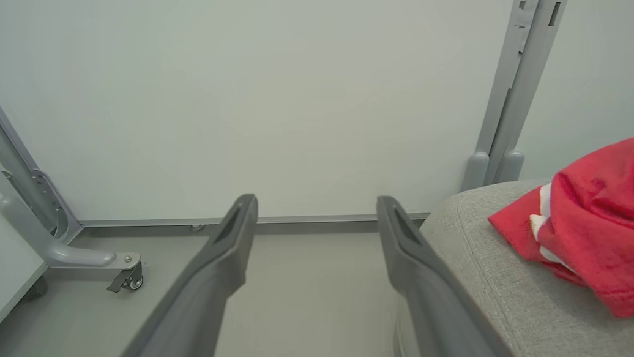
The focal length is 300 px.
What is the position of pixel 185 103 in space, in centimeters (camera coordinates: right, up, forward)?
(-25.4, 14.5, 56.8)

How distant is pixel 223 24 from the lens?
0.492 metres

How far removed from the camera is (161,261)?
28.77 inches

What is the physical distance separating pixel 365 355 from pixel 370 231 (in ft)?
1.024

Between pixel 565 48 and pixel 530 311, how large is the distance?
19.42 inches

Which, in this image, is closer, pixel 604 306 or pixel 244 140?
pixel 604 306

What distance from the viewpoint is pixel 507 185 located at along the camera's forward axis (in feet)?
1.199

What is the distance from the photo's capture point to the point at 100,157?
2.091 ft

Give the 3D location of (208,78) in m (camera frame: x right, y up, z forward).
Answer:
(-0.198, 0.183, 0.542)

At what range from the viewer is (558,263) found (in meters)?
0.239

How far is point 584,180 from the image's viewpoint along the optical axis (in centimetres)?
23.4

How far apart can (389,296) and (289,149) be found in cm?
36.6

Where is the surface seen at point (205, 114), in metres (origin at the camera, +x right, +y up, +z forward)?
(-0.219, 0.126, 0.581)

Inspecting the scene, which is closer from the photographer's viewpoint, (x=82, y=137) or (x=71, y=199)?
(x=82, y=137)

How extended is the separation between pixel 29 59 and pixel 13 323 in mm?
563

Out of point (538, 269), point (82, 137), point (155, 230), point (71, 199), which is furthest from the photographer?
point (155, 230)

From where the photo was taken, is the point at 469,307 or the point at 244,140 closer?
the point at 469,307

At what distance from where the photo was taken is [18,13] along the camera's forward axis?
473 mm

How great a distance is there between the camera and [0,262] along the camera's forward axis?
536 millimetres

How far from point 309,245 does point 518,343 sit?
1.827ft

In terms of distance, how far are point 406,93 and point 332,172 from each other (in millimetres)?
217

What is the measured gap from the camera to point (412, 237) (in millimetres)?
89

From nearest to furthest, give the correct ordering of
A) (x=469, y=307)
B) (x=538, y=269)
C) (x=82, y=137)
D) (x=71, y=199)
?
(x=469, y=307) < (x=538, y=269) < (x=82, y=137) < (x=71, y=199)
